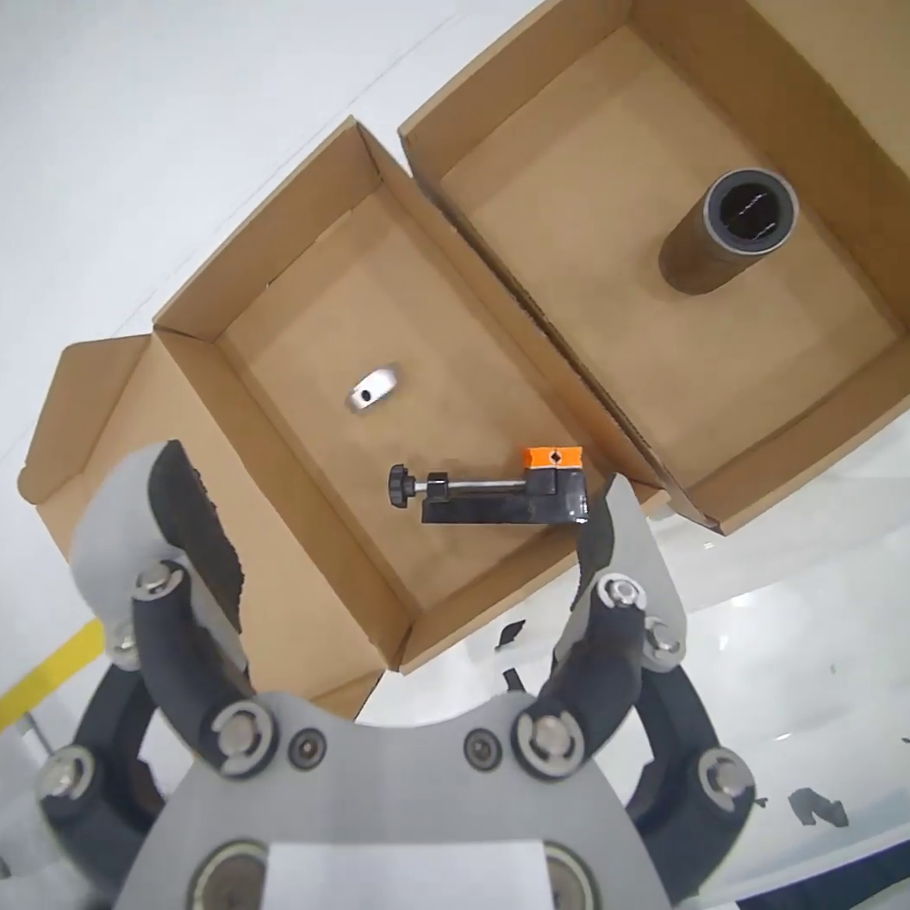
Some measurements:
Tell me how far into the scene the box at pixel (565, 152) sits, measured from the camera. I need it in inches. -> 11.7
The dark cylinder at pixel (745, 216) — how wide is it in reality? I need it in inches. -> 1.9
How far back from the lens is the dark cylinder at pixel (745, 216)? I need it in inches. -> 9.1
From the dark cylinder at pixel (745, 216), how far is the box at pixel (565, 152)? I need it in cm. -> 13.4
